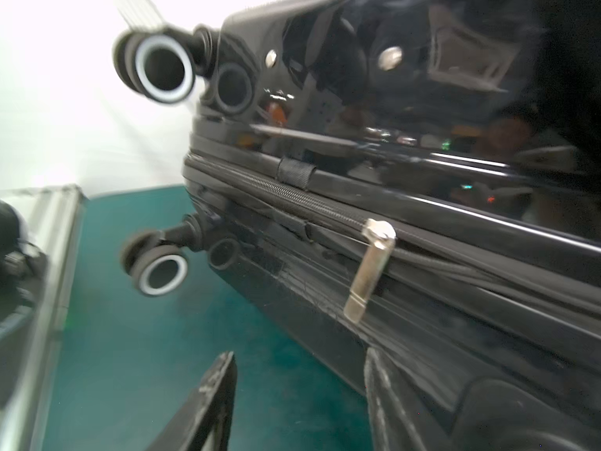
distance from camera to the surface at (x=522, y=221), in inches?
4.4
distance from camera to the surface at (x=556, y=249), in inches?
4.1
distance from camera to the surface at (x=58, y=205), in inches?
18.1
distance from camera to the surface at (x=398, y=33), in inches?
5.4
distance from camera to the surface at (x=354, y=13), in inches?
5.9
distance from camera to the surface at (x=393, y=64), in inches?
5.5
